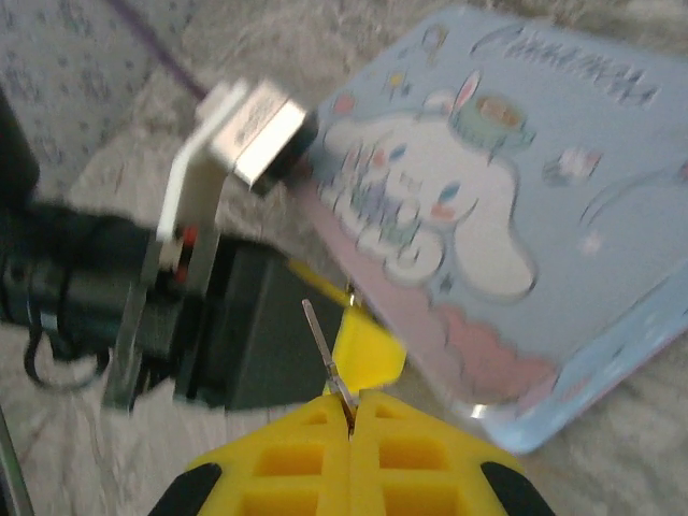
<question>Where along the depth axis is the point at (443, 178), counting from the camera (m)?</question>
<answer>0.167</answer>
<question>Need depth of the point at (663, 266) from the camera. (Unit: m)</question>
<answer>0.116</answer>
<question>the point at (86, 443) further from lens than the point at (444, 374)
Return a boolean.</question>
<answer>True</answer>
<question>How far into the scene is the point at (525, 386), counting from the camera (m)?</question>
<answer>0.119</answer>
<question>Depth estimate for the point at (246, 201), please. (Unit: m)</question>
<answer>0.356</answer>
<question>How far from the camera would you say the point at (347, 108) is (m)?</question>
<answer>0.215</answer>
<question>Can you measure the point at (443, 178) to the point at (663, 266) (m)?</question>
<answer>0.079</answer>
